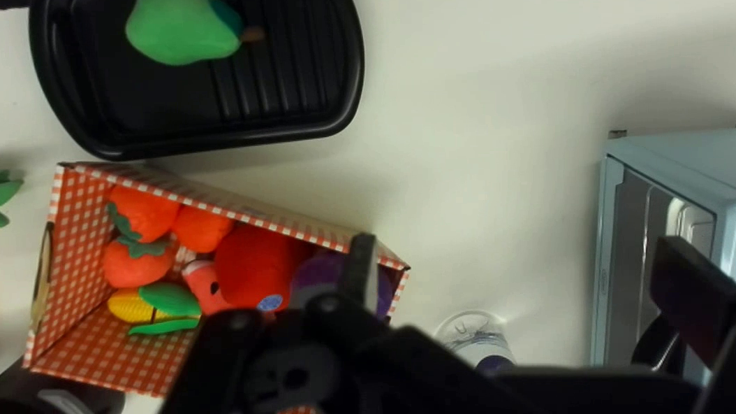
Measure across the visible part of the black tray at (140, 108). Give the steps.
Physical span ≈ 25.2 cm
Edges: (35, 69), (361, 39)
Span in pixels = sqrt((361 - 35)^2 + (69 - 39)^2) = 327 px
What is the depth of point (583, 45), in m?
0.47
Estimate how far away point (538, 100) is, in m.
0.48
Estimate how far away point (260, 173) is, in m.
0.48
